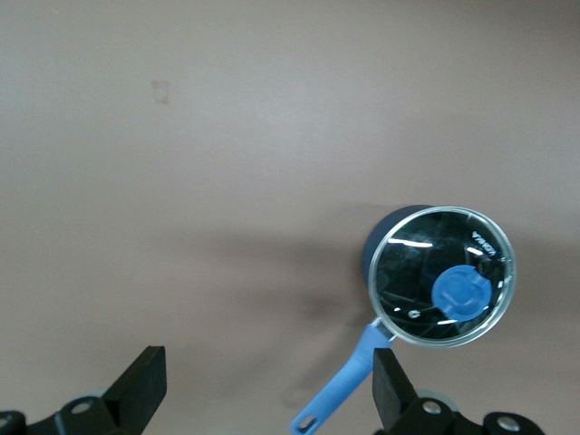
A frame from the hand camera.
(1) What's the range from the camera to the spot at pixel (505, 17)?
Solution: 45 centimeters.
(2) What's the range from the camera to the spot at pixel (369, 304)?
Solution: 50 centimeters.
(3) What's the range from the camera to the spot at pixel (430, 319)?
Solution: 41 centimeters.
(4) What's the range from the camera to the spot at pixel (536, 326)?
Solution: 50 centimeters.
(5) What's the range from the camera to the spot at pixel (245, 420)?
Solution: 52 centimeters.
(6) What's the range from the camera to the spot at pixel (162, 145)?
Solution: 47 centimeters.
